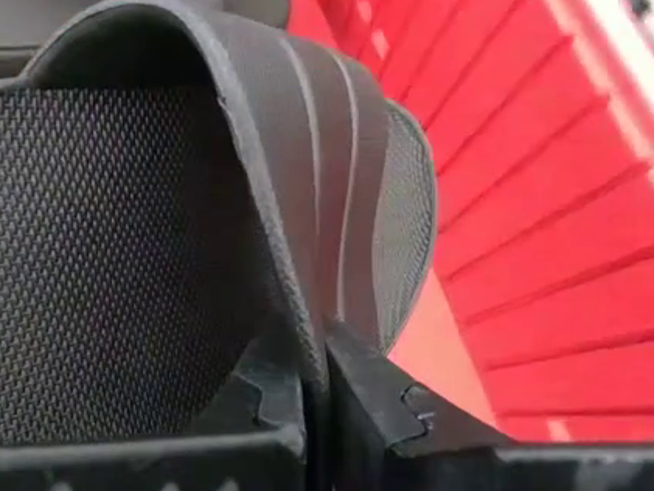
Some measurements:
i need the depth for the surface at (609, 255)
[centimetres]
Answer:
That's 24 centimetres.
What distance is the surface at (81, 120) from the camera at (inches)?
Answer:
The surface at (81, 120) sits about 4 inches away.
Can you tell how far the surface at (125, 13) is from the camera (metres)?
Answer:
About 0.09 metres from the camera.
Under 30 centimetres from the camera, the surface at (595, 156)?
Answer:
yes
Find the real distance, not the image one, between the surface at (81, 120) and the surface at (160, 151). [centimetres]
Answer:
They're about 2 centimetres apart.
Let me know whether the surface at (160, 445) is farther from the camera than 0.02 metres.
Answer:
yes
